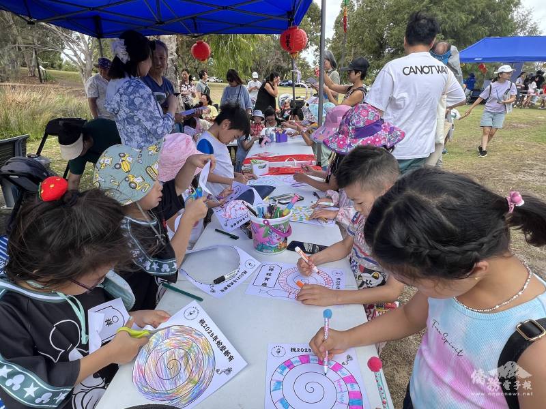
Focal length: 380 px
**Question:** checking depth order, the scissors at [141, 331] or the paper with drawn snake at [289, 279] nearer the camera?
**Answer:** The scissors.

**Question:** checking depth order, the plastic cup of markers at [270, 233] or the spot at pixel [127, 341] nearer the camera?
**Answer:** The spot at pixel [127, 341].

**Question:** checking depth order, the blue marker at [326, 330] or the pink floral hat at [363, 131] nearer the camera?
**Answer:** The blue marker.

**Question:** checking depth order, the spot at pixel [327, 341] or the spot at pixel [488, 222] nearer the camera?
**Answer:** The spot at pixel [488, 222].

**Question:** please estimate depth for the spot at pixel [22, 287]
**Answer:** 75.6 centimeters.

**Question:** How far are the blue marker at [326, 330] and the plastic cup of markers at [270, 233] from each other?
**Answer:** 40.8 centimeters.

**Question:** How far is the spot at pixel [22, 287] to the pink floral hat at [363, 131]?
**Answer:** 118.7 centimeters.

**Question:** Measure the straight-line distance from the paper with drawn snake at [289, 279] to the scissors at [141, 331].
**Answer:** 39.8 centimeters.

